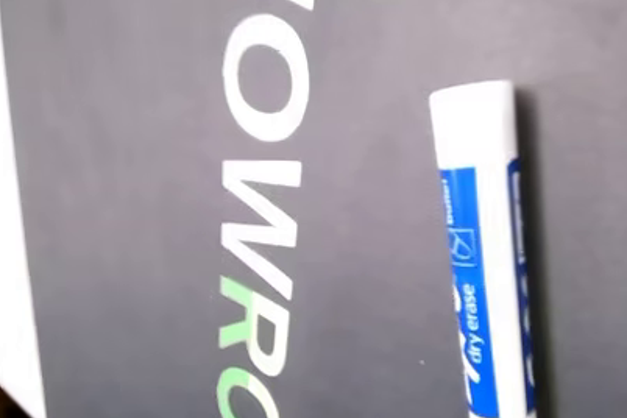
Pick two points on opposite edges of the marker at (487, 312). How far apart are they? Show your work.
Actual size ≈ 1.7 cm
Edges: (457, 315), (527, 310)
Size in the image = √((527 - 457)² + (315 - 310)²) = 70 px
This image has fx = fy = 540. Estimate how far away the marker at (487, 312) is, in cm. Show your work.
Distance = focal length × actual size / size in the image = 540 × 1.7 / 70 = 13.1 cm
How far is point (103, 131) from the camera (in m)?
0.242
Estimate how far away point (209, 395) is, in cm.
24.3
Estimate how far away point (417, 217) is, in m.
0.154
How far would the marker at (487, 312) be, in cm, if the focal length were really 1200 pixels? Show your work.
Distance = focal length × actual size / size in the image = 1200 × 1.7 / 70 = 29.1 cm
